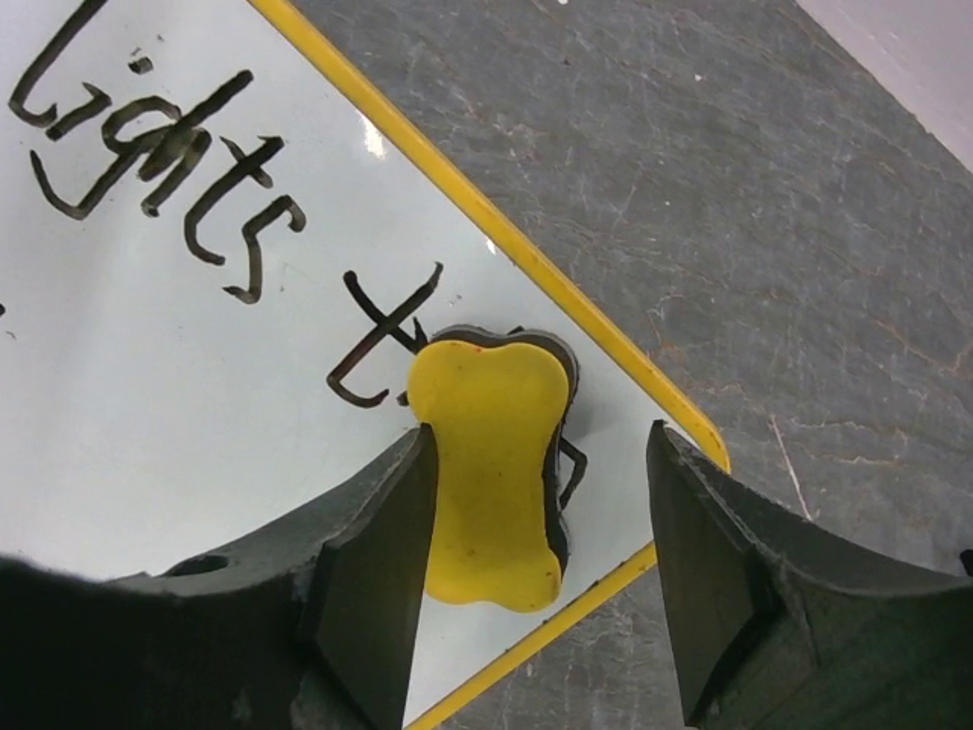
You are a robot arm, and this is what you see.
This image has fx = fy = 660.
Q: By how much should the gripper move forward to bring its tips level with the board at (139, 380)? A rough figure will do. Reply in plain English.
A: In the gripper's forward direction, the gap from the tips to the board measures 1 in.
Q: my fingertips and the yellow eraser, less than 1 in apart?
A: yes
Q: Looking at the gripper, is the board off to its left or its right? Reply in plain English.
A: Measured against the claw, the board lies left.
